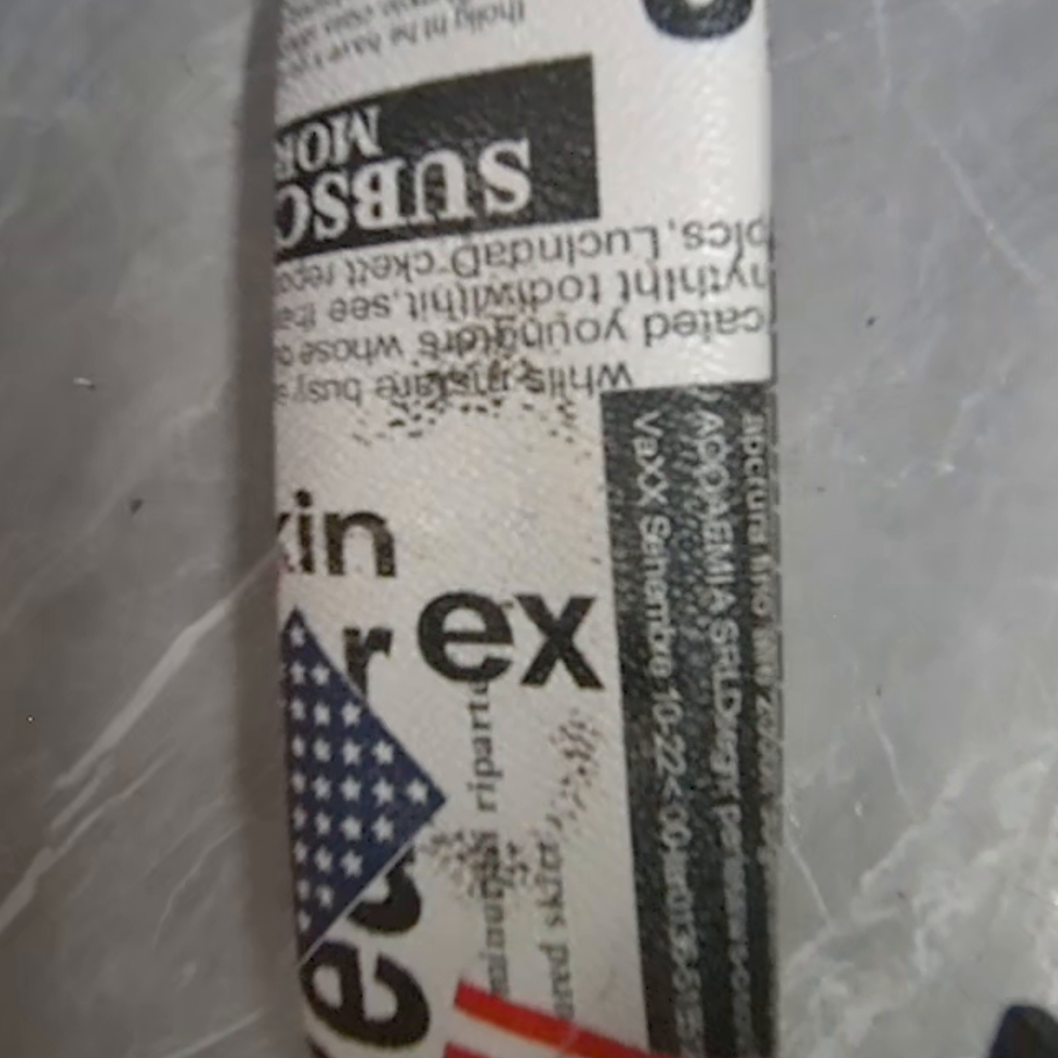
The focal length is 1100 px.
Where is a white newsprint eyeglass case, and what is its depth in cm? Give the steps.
Location: (525, 438)
Edges: (274, 492), (776, 485)
Apparent size = sqrt((776 - 274)^2 + (492 - 485)^2) = 502 px
Real size ≈ 5.8 cm
Depth = focal length * real size / apparent size = 1100 * 5.8 / 502 = 12.7 cm
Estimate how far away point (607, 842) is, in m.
0.118
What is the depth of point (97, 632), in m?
0.170
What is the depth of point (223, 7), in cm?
16.0
